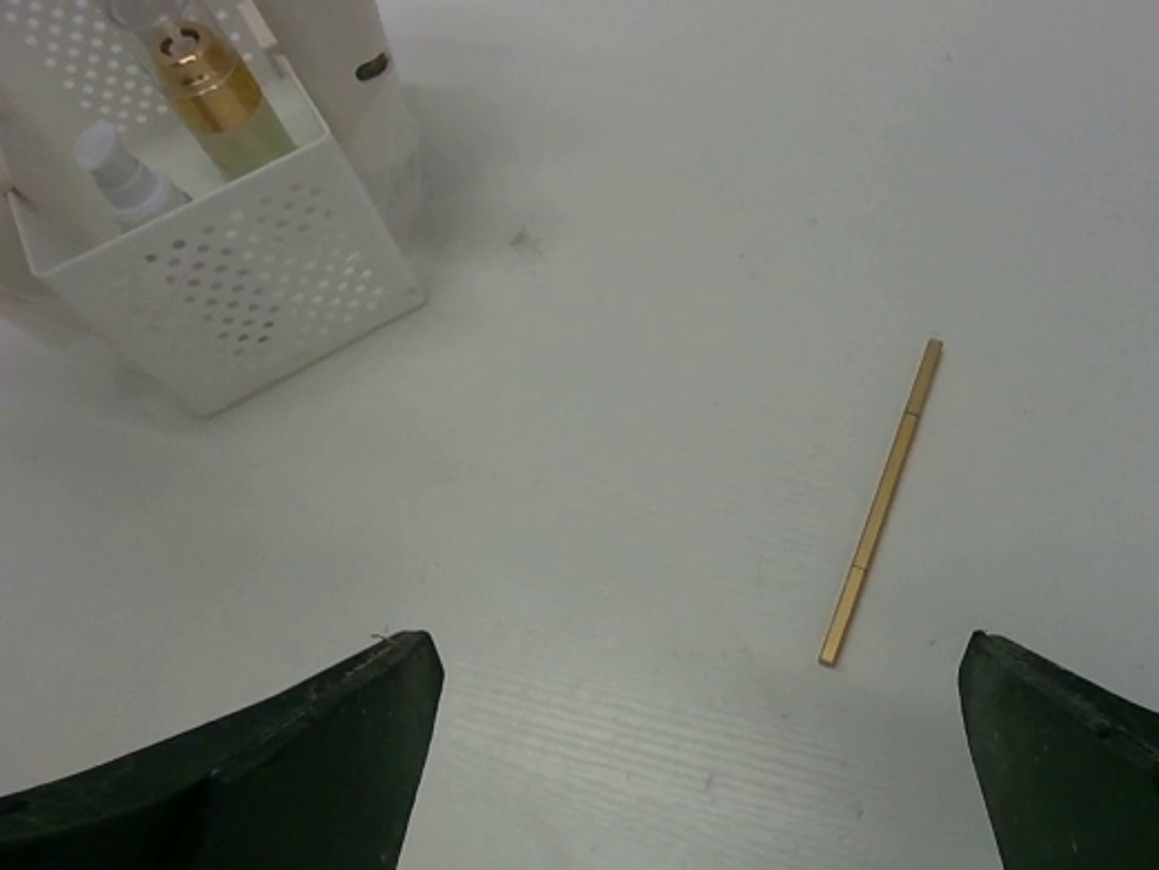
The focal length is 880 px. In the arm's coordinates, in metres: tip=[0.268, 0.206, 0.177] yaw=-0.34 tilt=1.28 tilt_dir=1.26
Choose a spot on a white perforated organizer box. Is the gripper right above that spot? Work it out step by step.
White perforated organizer box: pixel (263, 277)
Going straight down, the gripper lands at: (745, 797)
Offset right in the image ≈ -0.191 m
Offset up in the image ≈ 0.201 m
Image right, in the arm's axes = (cos(yaw), sin(yaw)) = (cos(-0.34), sin(-0.34)) = (0.943, -0.333)
Image up, in the arm's axes = (-sin(yaw), cos(yaw)) = (0.333, 0.943)
Move = offset right × image right + offset up × image up = -0.191 × (0.943, -0.333) + 0.201 × (0.333, 0.943) = (-0.113, 0.253) m
Target = tip + move = (0.268, 0.206) + (-0.113, 0.253) = (0.155, 0.459) m
Length of the move = √((-0.113)² + 0.253²) = 0.277 m
Lined up (within 0.02 m)? 0.277 ≥ 0.02, so no
